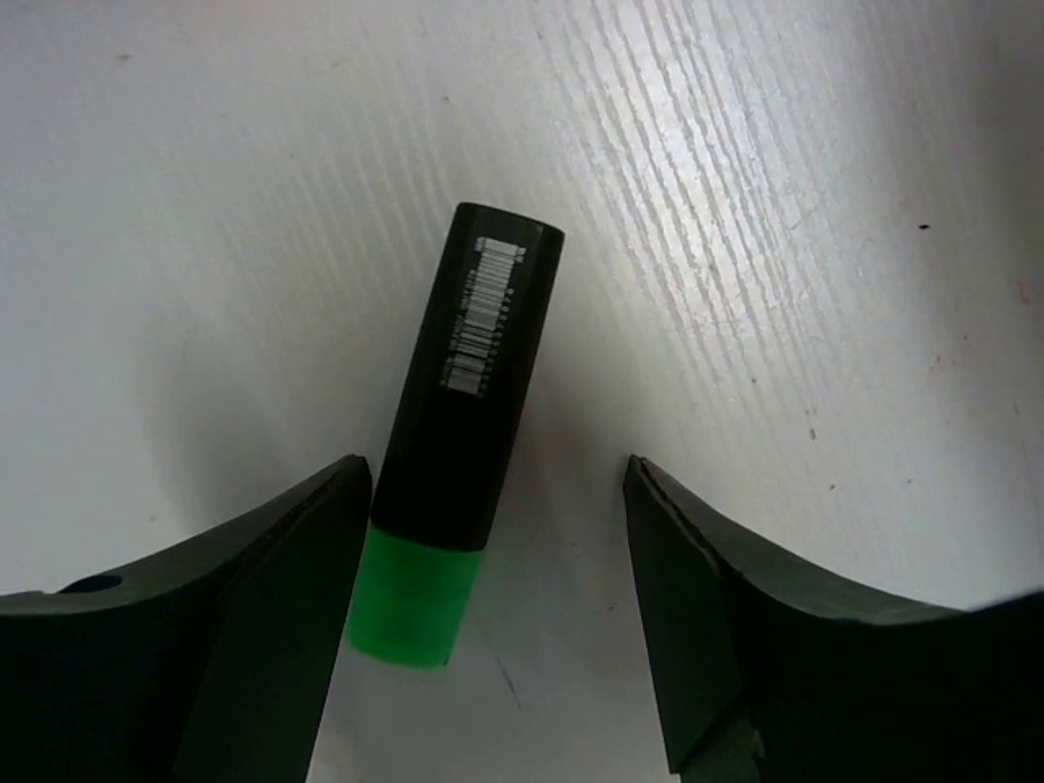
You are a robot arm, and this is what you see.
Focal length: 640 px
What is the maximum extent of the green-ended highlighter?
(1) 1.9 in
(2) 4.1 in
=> 2
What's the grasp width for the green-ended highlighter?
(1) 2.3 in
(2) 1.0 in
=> 2
